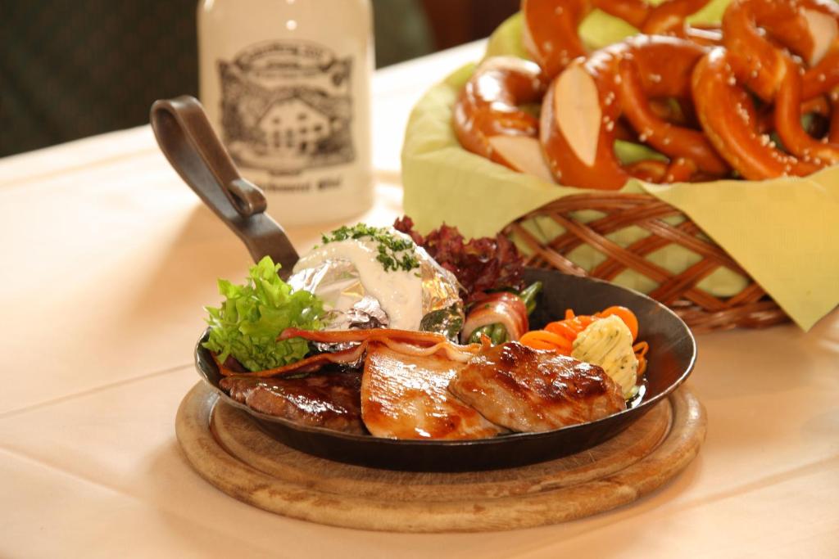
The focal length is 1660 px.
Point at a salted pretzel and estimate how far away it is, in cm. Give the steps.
Pixel: (627, 99)
Endpoints: (543, 144), (705, 51)
Span in the image = √((705 − 543)² + (144 − 51)²) = 187 px
True span ≈ 11.1 cm
Depth = focal length × true span ÷ span in the image = 1660 × 11.1 ÷ 187 = 98.5 cm
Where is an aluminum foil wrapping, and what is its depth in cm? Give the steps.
Pixel: (370, 308)
Endpoints: (287, 281), (462, 305)
Span in the image = √((462 − 287)² + (305 − 281)²) = 177 px
True span ≈ 8.7 cm
Depth = focal length × true span ÷ span in the image = 1660 × 8.7 ÷ 177 = 81.6 cm
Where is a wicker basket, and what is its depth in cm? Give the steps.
Pixel: (636, 252)
Endpoints: (537, 209), (787, 317)
Span in the image = √((787 − 537)² + (317 − 209)²) = 272 px
True span ≈ 15.0 cm
Depth = focal length × true span ÷ span in the image = 1660 × 15.0 ÷ 272 = 91.5 cm
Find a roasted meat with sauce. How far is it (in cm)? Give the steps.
Pixel: (534, 389)
Endpoints: (452, 379), (623, 400)
Span in the image = √((623 − 452)² + (400 − 379)²) = 172 px
True span ≈ 7.5 cm
Depth = focal length × true span ÷ span in the image = 1660 × 7.5 ÷ 172 = 72.4 cm
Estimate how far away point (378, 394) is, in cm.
72.4
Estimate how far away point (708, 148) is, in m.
1.003
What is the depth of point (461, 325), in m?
0.844
